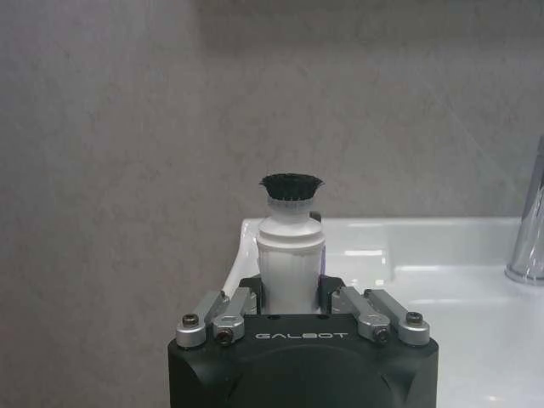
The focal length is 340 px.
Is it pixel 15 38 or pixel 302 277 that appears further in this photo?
pixel 15 38

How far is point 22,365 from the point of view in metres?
0.59

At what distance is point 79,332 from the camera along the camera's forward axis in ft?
1.86

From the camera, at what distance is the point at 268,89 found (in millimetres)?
466

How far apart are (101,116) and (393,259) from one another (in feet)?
1.55

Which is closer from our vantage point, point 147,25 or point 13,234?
point 147,25

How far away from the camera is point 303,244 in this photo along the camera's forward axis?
0.603ft

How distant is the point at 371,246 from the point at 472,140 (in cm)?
20.7

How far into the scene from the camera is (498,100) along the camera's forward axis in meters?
0.46

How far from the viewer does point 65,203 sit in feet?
1.70

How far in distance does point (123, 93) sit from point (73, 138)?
105mm

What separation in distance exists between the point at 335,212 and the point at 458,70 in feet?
0.84

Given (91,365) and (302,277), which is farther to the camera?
(91,365)

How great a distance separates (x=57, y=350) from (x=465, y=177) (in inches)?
28.72

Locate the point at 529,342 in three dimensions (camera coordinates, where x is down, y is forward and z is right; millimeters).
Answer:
(161, 391, 303)

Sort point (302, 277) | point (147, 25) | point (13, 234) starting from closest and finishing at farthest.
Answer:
1. point (302, 277)
2. point (147, 25)
3. point (13, 234)

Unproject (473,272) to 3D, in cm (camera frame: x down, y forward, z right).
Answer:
(9.1, 46.3, 27.9)

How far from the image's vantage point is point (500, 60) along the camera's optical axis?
44.4 cm

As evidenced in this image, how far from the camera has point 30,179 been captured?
511 millimetres

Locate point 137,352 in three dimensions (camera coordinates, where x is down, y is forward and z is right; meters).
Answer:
(0.251, 0.572, -0.238)

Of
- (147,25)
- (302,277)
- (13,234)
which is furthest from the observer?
(13,234)

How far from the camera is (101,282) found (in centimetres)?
54.4

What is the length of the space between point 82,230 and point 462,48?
0.62m
